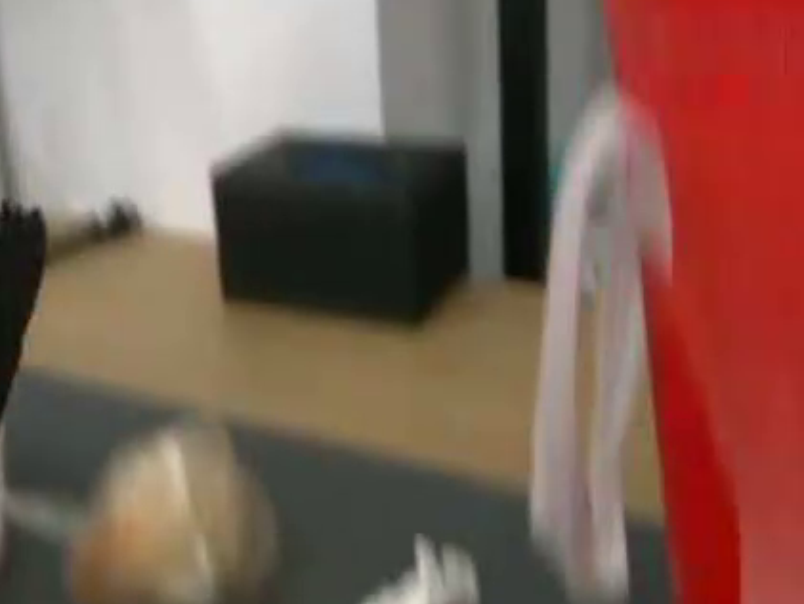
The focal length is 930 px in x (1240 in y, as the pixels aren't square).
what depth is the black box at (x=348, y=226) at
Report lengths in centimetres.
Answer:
78.2
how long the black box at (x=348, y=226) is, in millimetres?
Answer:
229
